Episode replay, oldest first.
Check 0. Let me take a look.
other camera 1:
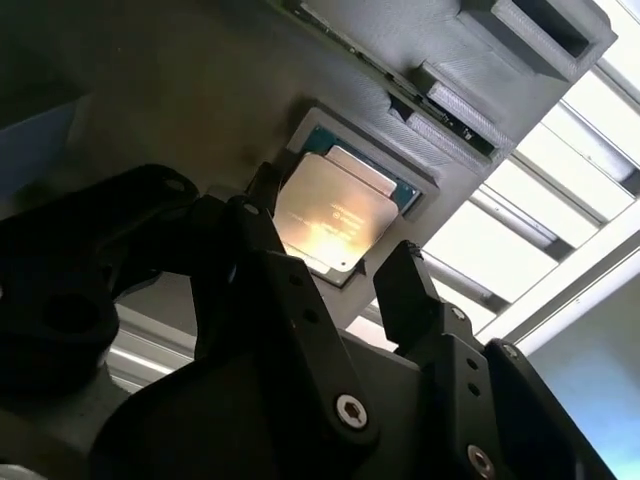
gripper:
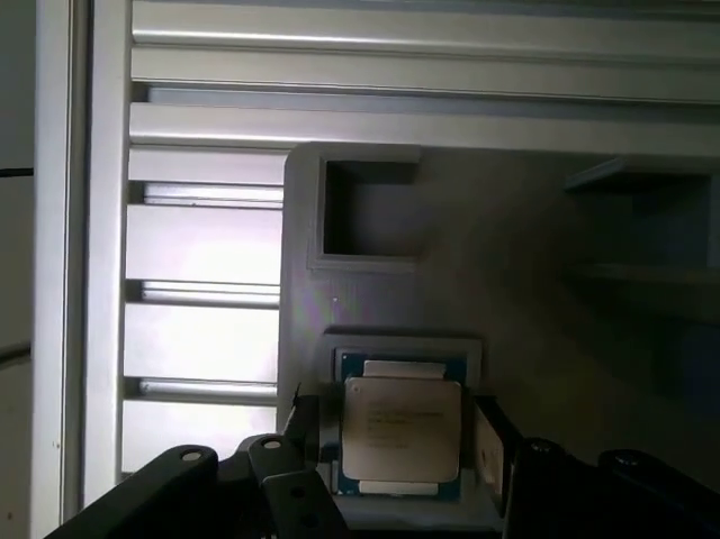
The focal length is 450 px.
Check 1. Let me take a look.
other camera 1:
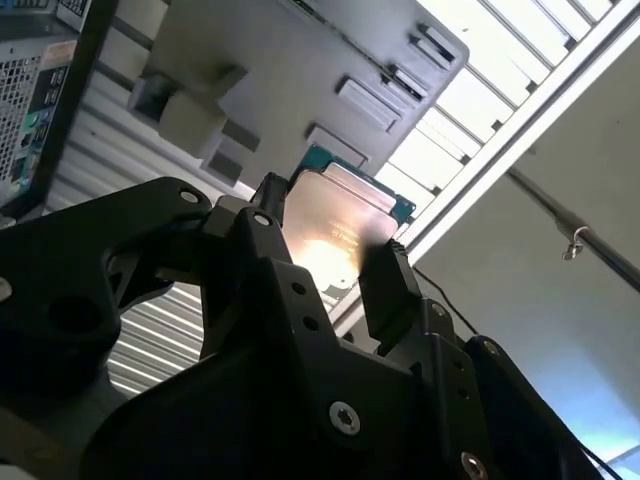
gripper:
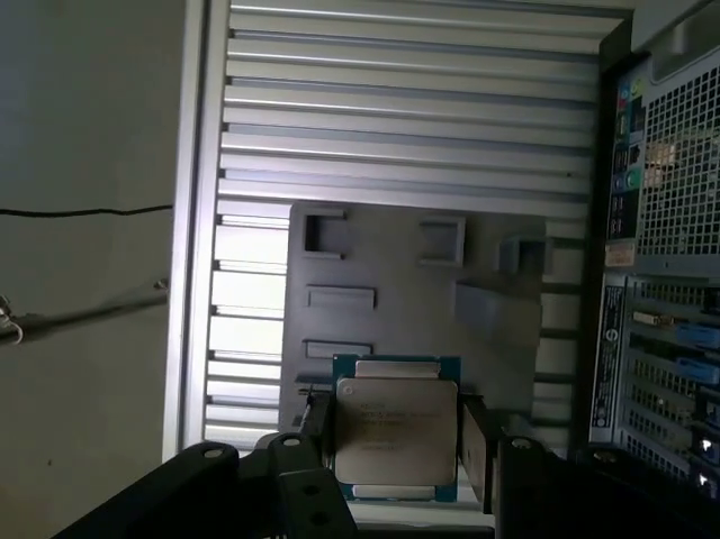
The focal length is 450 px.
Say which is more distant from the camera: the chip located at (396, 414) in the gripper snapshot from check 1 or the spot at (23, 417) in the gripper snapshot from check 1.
spot at (23, 417) in the gripper snapshot from check 1

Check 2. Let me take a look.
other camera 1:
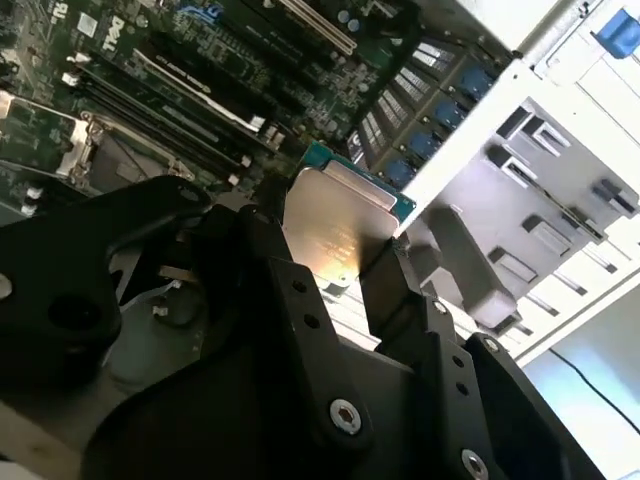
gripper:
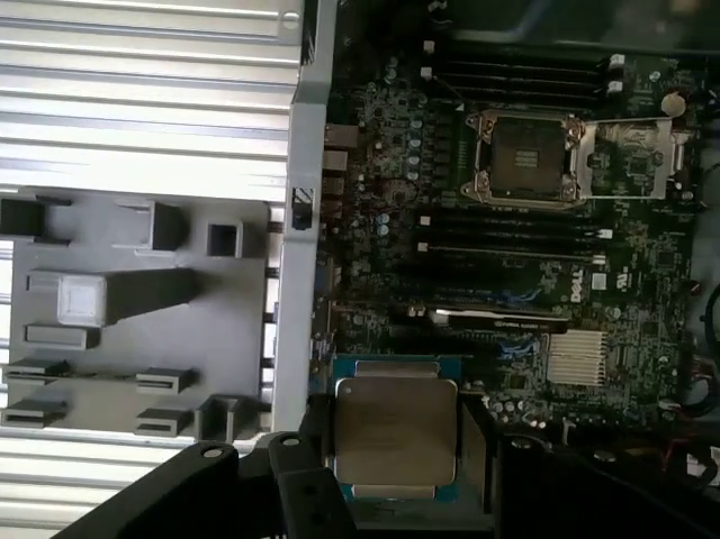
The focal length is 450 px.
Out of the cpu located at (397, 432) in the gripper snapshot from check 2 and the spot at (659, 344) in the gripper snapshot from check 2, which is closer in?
cpu located at (397, 432) in the gripper snapshot from check 2

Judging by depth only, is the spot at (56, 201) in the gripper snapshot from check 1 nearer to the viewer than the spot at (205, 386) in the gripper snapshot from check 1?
Nope.

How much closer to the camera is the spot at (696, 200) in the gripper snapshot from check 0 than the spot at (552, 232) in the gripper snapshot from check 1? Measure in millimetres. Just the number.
246

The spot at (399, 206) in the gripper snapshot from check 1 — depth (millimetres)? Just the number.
379

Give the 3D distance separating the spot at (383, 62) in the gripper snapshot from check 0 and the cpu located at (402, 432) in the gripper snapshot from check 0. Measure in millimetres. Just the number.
141

